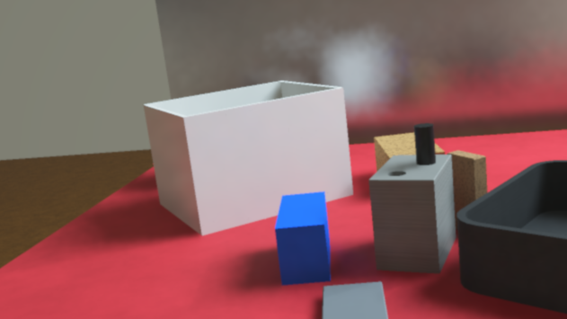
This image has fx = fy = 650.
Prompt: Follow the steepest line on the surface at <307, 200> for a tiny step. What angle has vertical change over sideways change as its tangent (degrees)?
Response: Around 0°

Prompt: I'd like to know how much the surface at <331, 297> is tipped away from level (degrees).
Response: Around 0°

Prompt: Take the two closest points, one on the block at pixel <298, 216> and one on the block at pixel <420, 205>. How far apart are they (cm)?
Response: Around 4 cm

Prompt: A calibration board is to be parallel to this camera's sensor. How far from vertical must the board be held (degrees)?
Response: Around 13°

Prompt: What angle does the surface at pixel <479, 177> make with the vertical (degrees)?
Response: Around 0°

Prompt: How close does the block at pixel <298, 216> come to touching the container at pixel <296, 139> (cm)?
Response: Around 8 cm

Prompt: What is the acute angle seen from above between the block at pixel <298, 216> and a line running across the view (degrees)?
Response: Around 86°

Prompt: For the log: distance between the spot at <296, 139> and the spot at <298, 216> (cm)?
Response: Around 17 cm

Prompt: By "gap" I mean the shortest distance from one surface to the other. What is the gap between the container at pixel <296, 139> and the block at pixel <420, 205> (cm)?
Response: Around 14 cm

